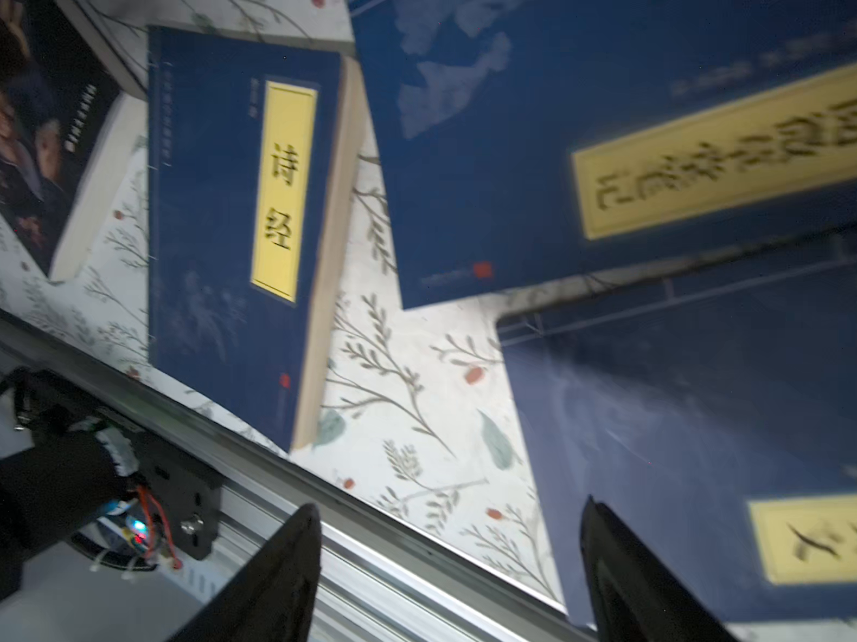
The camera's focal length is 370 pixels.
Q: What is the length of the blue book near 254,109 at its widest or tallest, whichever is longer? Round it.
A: about 0.18 m
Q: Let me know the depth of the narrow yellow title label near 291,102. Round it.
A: about 0.16 m
